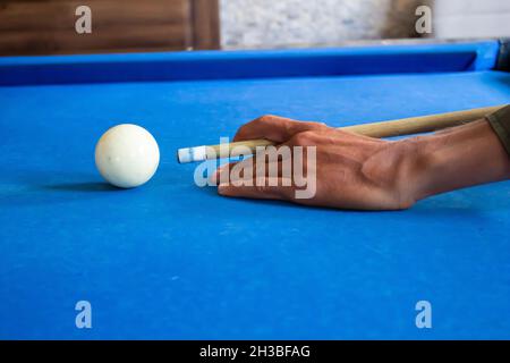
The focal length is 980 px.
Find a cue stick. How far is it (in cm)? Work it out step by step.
Location: (358, 129)
Endpoints: (177, 157), (503, 104)
Size in the image = sqrt((503 - 177)^2 + (157 - 104)^2) = 330 px
Real size: about 31.1 cm
Distance = focal length * real size / size in the image = 980 * 31.1 / 330 = 92.4 cm
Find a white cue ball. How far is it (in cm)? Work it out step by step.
Location: (127, 155)
Endpoints: (95, 151), (159, 160)
Size in the image = sqrt((159 - 95)^2 + (160 - 151)^2) = 65 px
Real size: about 5.9 cm
Distance = focal length * real size / size in the image = 980 * 5.9 / 65 = 89.0 cm
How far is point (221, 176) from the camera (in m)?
0.906
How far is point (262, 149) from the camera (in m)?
0.918
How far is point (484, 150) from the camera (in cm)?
81.4
